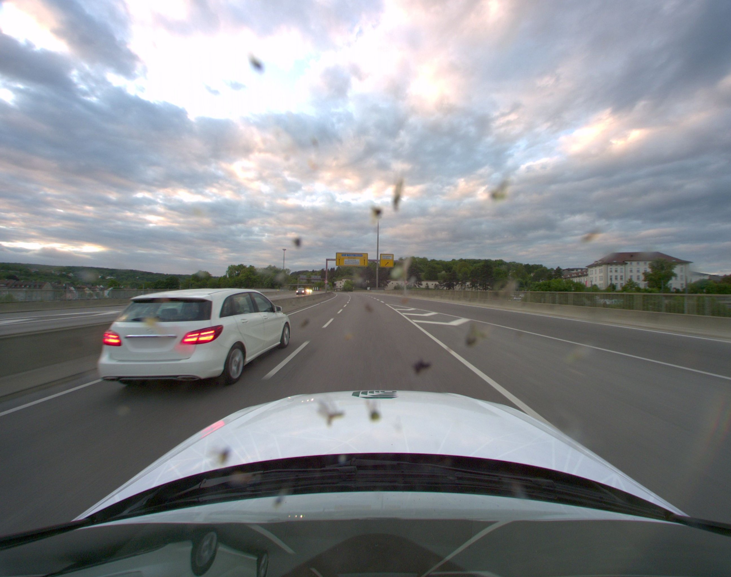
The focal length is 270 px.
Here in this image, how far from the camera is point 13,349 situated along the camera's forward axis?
4.53 m

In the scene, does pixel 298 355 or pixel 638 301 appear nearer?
pixel 298 355

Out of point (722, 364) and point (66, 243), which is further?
point (722, 364)

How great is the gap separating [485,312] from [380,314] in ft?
20.4

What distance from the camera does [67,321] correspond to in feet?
10.1

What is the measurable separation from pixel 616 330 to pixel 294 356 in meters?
10.5

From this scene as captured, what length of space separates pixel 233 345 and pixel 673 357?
8.69 meters

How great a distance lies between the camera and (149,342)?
3.09 m

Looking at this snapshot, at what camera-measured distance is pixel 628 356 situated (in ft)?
19.5

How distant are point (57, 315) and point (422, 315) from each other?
13.3 metres

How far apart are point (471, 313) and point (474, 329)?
603 centimetres

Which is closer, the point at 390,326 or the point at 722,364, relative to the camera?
the point at 722,364

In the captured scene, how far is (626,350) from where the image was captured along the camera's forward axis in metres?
6.44

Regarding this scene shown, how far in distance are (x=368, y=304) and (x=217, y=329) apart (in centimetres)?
2037

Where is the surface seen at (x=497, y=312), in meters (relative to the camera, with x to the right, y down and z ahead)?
(7.63, 1.49, 16.46)

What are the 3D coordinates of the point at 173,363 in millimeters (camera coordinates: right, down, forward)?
(-2283, 872, 3169)

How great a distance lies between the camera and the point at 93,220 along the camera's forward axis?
3113 mm

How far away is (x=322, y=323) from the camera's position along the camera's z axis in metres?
11.8

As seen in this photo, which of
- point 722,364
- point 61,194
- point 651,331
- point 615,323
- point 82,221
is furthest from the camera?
point 615,323

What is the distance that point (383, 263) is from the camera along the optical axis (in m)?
49.6

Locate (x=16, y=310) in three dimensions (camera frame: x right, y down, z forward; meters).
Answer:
(-8.34, 0.55, 6.44)

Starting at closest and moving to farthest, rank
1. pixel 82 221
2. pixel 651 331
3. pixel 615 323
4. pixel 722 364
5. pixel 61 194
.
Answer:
pixel 61 194 → pixel 82 221 → pixel 722 364 → pixel 651 331 → pixel 615 323

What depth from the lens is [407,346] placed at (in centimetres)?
713
